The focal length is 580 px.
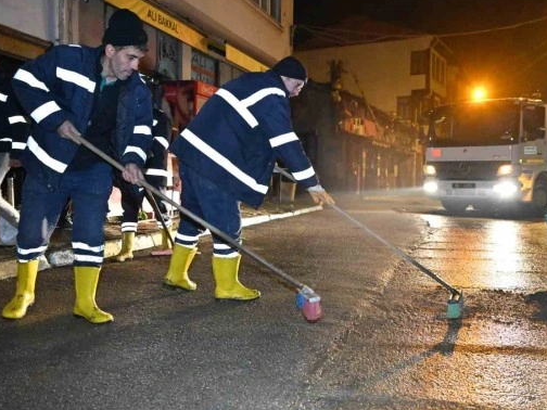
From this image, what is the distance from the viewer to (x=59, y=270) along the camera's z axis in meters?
5.85

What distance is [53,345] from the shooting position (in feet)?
11.1

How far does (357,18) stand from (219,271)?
37.8 meters

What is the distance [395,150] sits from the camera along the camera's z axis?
3679 cm

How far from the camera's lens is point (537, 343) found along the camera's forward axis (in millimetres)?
3380

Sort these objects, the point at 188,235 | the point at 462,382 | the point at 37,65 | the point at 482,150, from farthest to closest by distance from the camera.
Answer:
the point at 482,150 > the point at 188,235 > the point at 37,65 > the point at 462,382

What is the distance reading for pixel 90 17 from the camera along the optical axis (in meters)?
10.3

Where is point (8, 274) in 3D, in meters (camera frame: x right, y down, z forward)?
(-2.44, 0.64, 5.59)

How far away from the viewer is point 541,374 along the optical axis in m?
2.84

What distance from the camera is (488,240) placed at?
8782 mm

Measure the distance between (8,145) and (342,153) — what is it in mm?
22905

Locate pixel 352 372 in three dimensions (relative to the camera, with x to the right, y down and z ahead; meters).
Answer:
(0.39, 0.84, 2.90)

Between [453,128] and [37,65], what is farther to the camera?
[453,128]

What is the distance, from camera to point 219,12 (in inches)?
535

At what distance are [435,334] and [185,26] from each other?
34.0 ft

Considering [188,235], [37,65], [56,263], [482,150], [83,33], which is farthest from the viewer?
[482,150]

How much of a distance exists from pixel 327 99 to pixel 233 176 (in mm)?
22566

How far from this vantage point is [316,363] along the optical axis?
3.02m

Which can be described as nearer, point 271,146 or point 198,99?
point 271,146

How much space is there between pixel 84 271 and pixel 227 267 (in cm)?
105

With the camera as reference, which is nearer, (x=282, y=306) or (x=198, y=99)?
(x=282, y=306)

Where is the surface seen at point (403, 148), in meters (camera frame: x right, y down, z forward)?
(8.62, -3.78, 38.04)

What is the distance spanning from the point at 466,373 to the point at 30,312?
2893 millimetres
